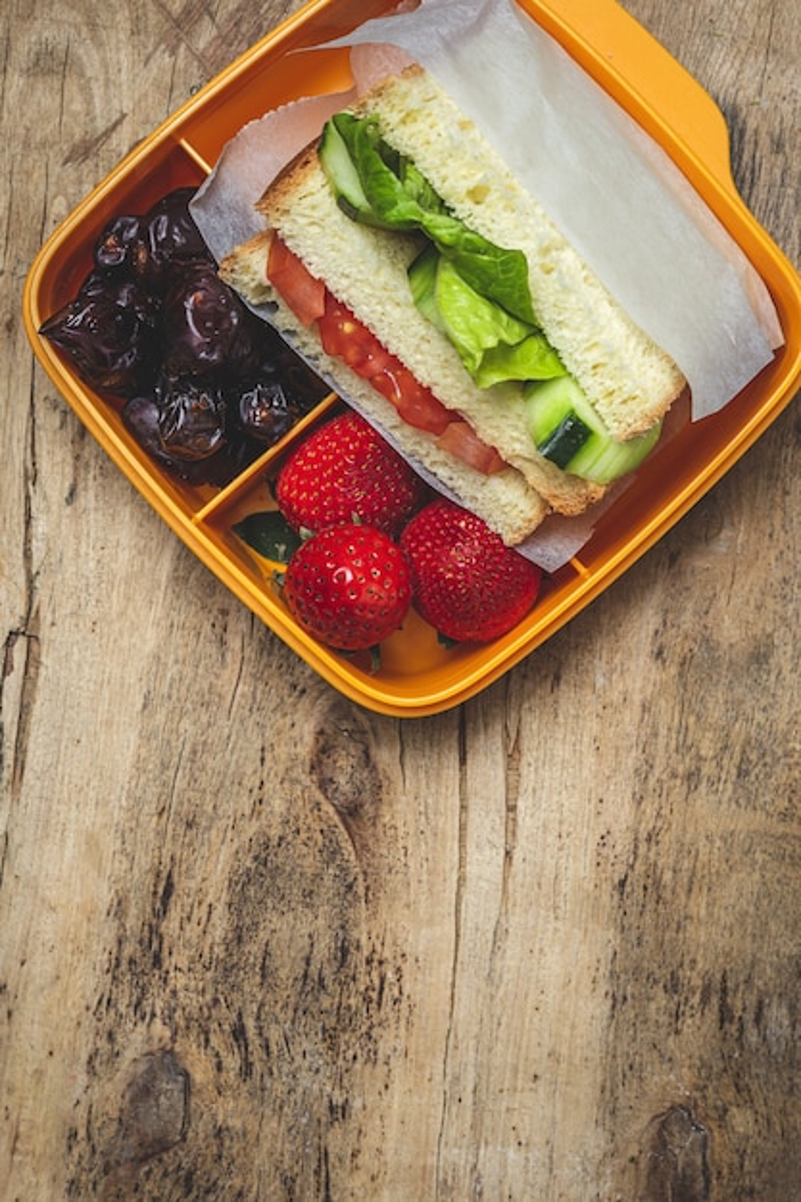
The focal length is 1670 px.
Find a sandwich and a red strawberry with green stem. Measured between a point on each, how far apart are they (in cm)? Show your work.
Sandwich: at (454, 310), depth ≈ 39.5 cm
Red strawberry with green stem: at (348, 479), depth ≈ 43.2 cm
Offset across the image ≈ 4.5 cm
Depth offset = 43.2 − 39.5 = 3.7 cm
Total distance = √(offset across the image² + depth offset²) = √(4.5² + 3.7²) = 5.8 cm
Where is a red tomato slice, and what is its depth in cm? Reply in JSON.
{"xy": [373, 360], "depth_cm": 42.4}
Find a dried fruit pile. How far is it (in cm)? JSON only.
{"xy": [179, 346], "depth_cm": 41.6}
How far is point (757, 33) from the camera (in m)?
0.45
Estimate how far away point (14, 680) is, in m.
0.46
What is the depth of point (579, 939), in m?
0.46
